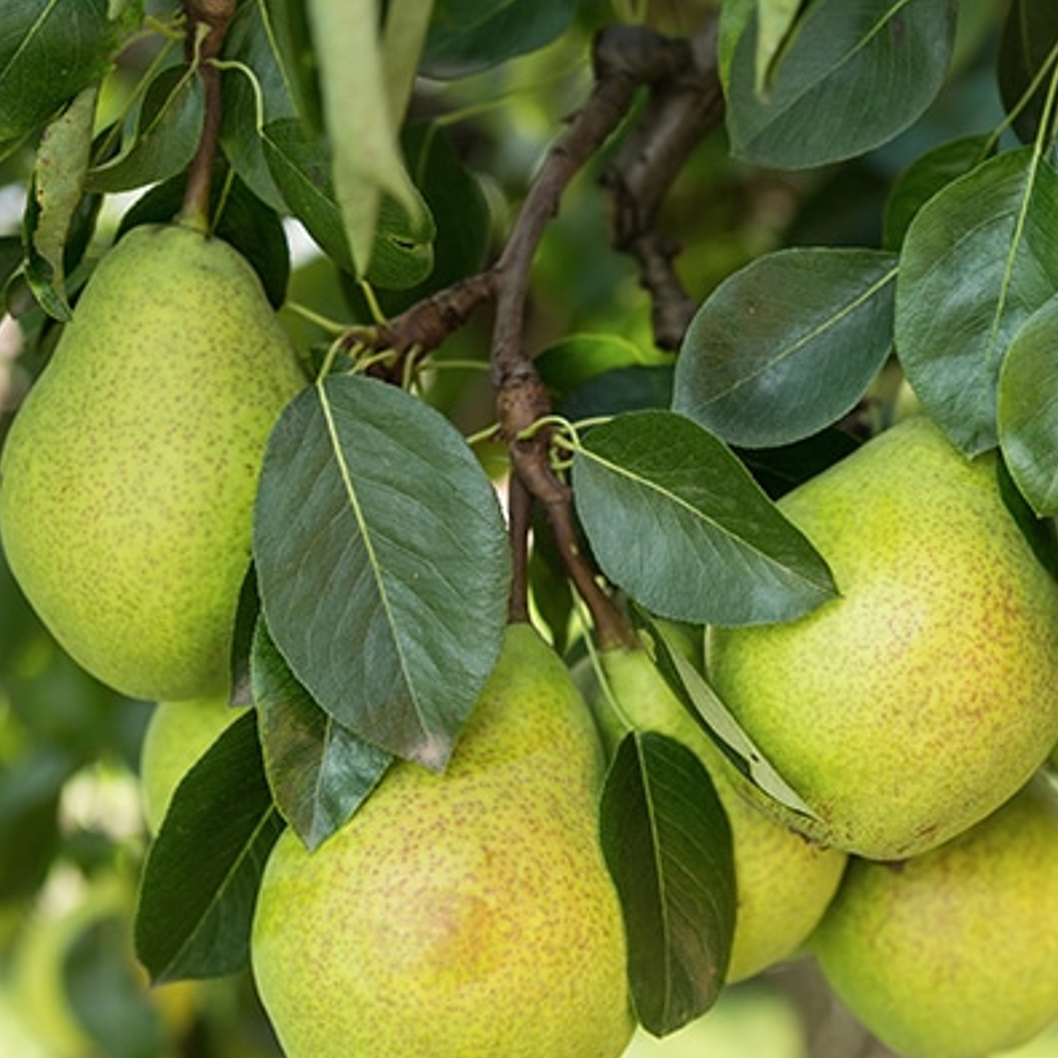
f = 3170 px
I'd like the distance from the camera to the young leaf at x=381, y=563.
61.2 cm
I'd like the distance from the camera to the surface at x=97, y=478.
64.9 cm
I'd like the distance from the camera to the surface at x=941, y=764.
62.4 cm
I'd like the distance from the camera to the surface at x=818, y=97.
67.6 cm
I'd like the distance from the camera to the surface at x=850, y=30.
68.0 cm
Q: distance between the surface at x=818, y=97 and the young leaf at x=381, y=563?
14.5 cm
